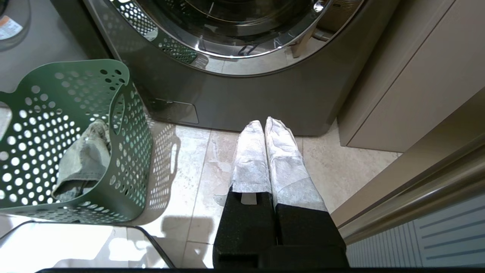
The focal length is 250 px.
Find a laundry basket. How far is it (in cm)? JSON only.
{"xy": [71, 93], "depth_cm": 71.7}
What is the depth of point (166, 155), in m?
0.84
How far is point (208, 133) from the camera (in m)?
0.89
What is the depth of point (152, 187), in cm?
78.5
